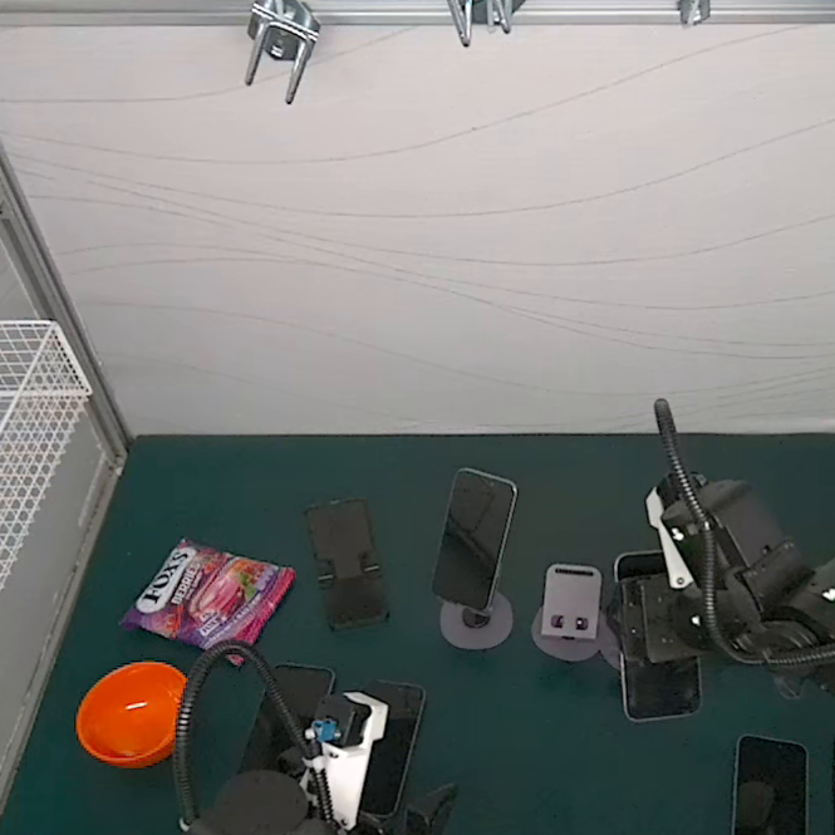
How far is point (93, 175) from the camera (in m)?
0.970
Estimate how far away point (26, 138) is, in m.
0.947
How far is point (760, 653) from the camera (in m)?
0.575
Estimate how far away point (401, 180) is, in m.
0.976
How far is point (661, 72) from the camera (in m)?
0.892
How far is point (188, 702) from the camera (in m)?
0.539
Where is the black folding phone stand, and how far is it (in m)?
(343, 534), 1.022 m
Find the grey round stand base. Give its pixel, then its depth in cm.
(467, 625), 105.4 cm
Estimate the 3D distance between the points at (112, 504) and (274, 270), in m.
0.388
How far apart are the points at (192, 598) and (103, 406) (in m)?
0.328
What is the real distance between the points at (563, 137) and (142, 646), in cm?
71.2
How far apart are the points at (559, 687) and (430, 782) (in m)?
0.193
